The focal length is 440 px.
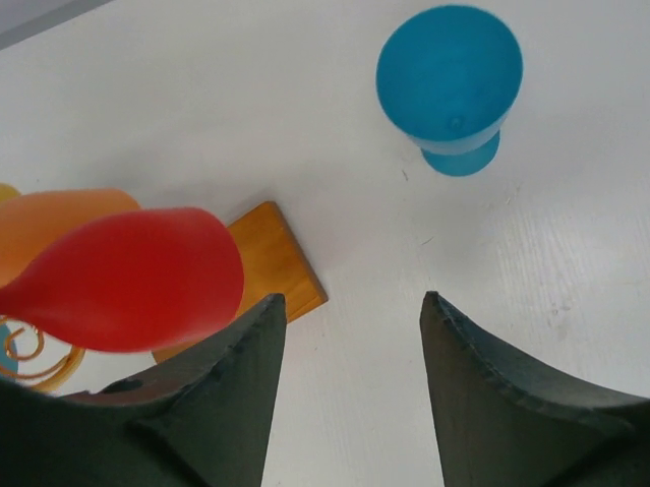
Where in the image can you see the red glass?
[129,280]

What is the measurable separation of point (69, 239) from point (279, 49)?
1.091 ft

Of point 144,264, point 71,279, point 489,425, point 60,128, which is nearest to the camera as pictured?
point 489,425

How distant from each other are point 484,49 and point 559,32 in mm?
178

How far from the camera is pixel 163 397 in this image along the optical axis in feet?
0.218

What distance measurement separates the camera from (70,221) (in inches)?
10.71

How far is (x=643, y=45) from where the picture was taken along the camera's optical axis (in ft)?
1.176

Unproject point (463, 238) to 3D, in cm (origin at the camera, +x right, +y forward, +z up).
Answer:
(13.3, 41.1, 0.5)

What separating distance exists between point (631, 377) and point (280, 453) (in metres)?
0.359

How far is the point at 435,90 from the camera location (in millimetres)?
296

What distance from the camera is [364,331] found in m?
0.446

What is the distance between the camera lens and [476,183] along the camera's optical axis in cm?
40.6

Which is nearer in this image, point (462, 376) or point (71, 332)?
point (462, 376)

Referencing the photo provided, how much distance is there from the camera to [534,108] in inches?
15.27

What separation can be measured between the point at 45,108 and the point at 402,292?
50.0cm

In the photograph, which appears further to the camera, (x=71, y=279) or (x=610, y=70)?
(x=610, y=70)

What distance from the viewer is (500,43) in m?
0.250

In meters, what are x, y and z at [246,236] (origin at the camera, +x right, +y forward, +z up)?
(-0.080, 0.463, 0.007)
